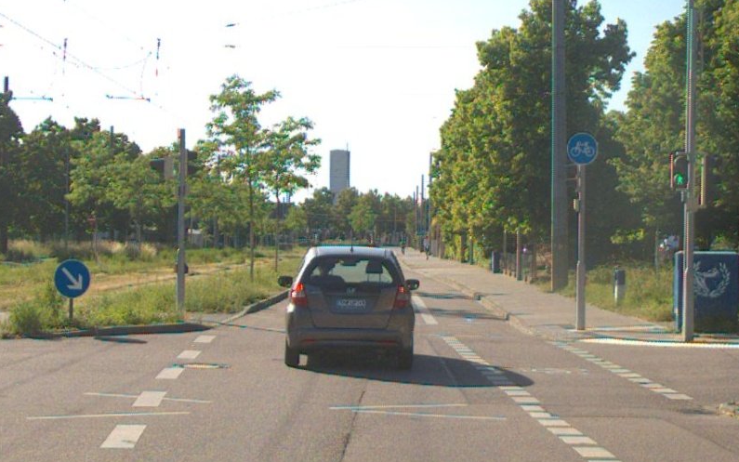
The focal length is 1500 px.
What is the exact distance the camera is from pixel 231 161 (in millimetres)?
44942

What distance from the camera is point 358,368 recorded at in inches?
782

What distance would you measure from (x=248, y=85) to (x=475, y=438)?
33.0 meters

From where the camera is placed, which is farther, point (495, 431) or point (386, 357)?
point (386, 357)

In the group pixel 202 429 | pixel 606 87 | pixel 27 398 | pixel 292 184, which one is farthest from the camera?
pixel 606 87

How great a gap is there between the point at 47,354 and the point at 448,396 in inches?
273

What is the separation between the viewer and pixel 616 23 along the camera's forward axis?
56.0m

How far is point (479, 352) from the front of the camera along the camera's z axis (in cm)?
2332

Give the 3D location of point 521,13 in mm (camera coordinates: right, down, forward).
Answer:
(5630, -7659, 55489)

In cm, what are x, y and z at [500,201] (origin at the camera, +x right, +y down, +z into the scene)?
(492, -106, 5627)

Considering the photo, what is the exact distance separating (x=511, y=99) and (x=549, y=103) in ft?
4.71

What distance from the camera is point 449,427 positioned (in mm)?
13304

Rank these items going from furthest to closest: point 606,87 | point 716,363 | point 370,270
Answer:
point 606,87
point 716,363
point 370,270

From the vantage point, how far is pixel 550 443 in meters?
12.1

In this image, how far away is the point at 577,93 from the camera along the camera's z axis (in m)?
57.3

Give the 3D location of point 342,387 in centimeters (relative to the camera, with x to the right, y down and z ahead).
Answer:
(-31, 171, 1726)

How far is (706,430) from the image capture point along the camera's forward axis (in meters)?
13.2

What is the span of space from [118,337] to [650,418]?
11.8 m

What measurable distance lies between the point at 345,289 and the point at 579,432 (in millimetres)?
5929

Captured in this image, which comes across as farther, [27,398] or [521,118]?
[521,118]

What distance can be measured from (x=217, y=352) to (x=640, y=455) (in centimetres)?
1142

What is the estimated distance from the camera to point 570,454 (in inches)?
452

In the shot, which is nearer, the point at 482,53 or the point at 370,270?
the point at 370,270
